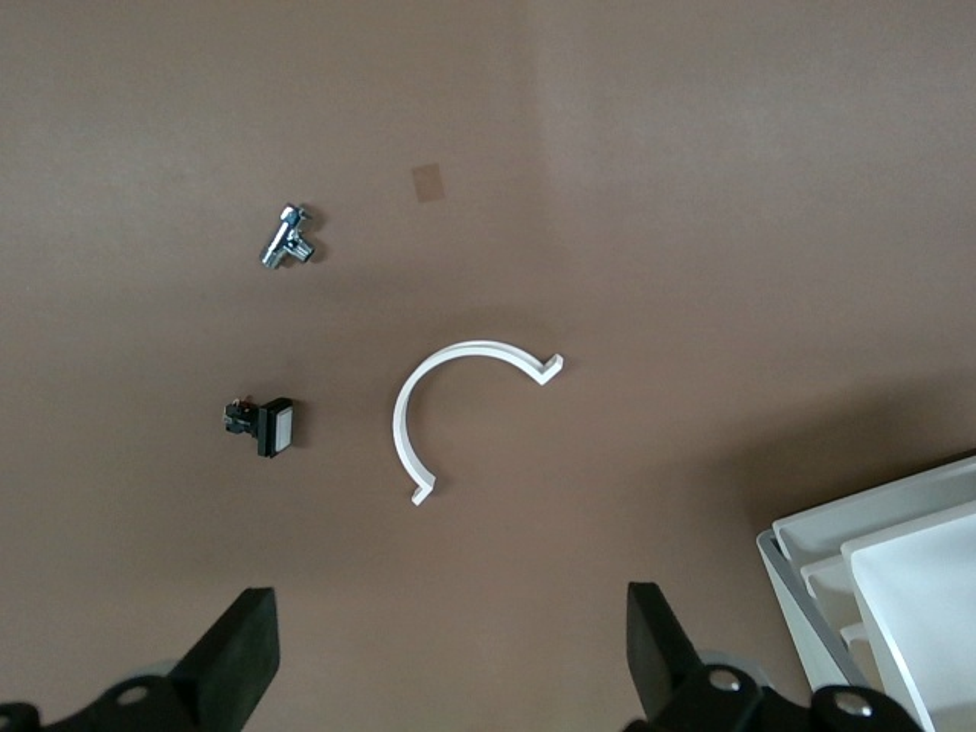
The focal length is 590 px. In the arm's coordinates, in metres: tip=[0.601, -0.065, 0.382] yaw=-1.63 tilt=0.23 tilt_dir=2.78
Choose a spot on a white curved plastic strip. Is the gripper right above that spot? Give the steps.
White curved plastic strip: pixel (540, 372)
Where the gripper would land: (509, 309)
Gap right in the picture ≈ 0.027 m
Gap up in the picture ≈ -0.054 m
Picture right, in the arm's axes = (cos(yaw), sin(yaw)) = (cos(-1.63), sin(-1.63)) = (-0.059, -0.998)
Picture up, in the arm's axes = (-sin(yaw), cos(yaw)) = (0.998, -0.059)
Move = gap right × picture right + gap up × picture up = 0.027 × (-0.059, -0.998) + (-0.054) × (0.998, -0.059) = (-0.055, -0.024) m
Target = tip + move = (0.601, -0.065) + (-0.055, -0.024) = (0.546, -0.089) m
Distance to move = √((-0.055)² + (-0.024)²) = 0.060 m
Lined up (within 0.02 m)? 0.060 ≥ 0.02, so no
